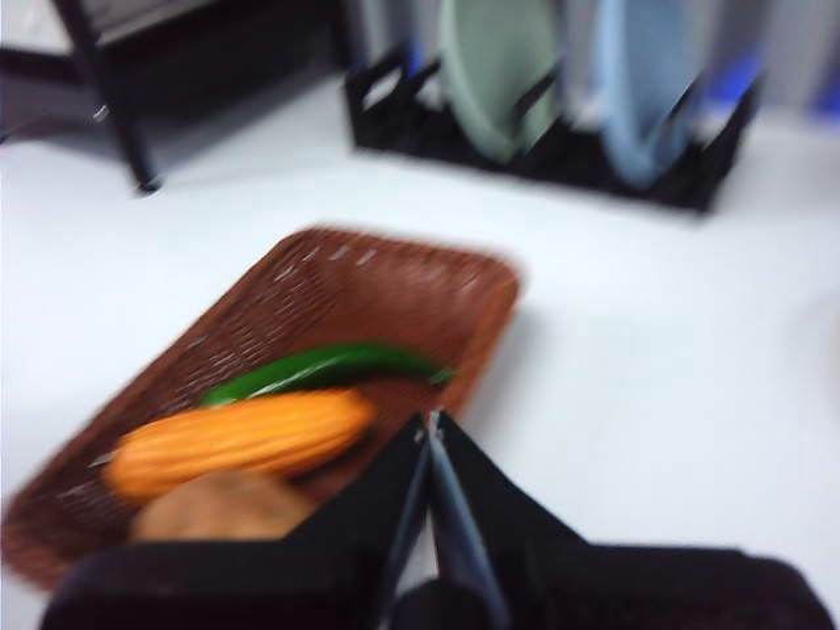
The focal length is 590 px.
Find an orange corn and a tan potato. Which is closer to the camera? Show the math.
Orange corn: at (238, 440), depth ≈ 32.1 cm
Tan potato: at (225, 509), depth ≈ 27.4 cm
Comparison: 27.4 < 32.1
Closer to the camera: tan potato
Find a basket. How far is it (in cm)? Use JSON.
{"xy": [382, 295], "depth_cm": 45.9}
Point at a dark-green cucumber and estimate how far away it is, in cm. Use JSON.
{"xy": [322, 372], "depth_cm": 38.2}
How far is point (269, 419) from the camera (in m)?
0.331
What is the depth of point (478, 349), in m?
0.348
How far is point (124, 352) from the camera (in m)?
0.475
